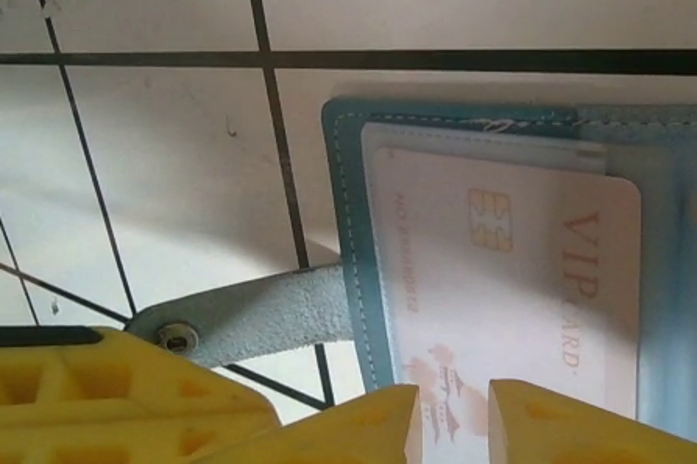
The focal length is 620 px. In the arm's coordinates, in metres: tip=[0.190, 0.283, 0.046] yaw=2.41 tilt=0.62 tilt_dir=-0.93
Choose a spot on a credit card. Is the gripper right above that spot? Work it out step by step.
Credit card: pixel (504, 259)
Where the gripper would land: (535, 331)
Gap right in the picture ≈ -0.006 m
Gap up in the picture ≈ 0.013 m
Picture right, in the arm's axes = (cos(yaw), sin(yaw)) = (cos(2.41), sin(2.41)) = (-0.744, 0.668)
Picture up, in the arm's axes = (-sin(yaw), cos(yaw)) = (-0.668, -0.744)
Move = gap right × picture right + gap up × picture up = -0.006 × (-0.744, 0.668) + 0.013 × (-0.668, -0.744) = (-0.004, -0.014) m
Goal = tip + move = (0.190, 0.283) + (-0.004, -0.014) = (0.186, 0.269) m
Length of the move = √((-0.004)² + (-0.014)²) = 0.015 m
Lined up (within 0.02 m)? 0.015 < 0.02, so yes
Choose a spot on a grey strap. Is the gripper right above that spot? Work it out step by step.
Grey strap: pixel (240, 323)
Where the gripper would land: (535, 331)
Gap right in the picture ≈ -0.071 m
Gap up in the picture ≈ -0.015 m
Picture right, in the arm's axes = (cos(yaw), sin(yaw)) = (cos(2.41), sin(2.41)) = (-0.744, 0.668)
Picture up, in the arm's axes = (-sin(yaw), cos(yaw)) = (-0.668, -0.744)
Move = gap right × picture right + gap up × picture up = -0.071 × (-0.744, 0.668) + (-0.015) × (-0.668, -0.744) = (0.063, -0.036) m
Goal = tip + move = (0.190, 0.283) + (0.063, -0.036) = (0.253, 0.247) m
Length of the move = √(0.063² + (-0.036)²) = 0.073 m
Lined up (within 0.02 m)? 0.073 ≥ 0.02, so no
